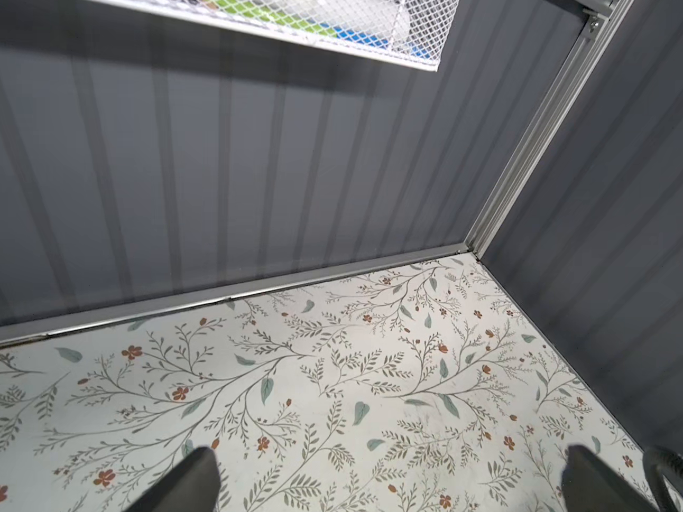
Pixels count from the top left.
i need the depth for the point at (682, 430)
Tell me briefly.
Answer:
47.8 centimeters from the camera.
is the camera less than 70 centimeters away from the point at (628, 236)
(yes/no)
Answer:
yes
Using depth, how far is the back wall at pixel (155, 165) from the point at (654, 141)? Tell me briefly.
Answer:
They're about 66.4 centimeters apart.
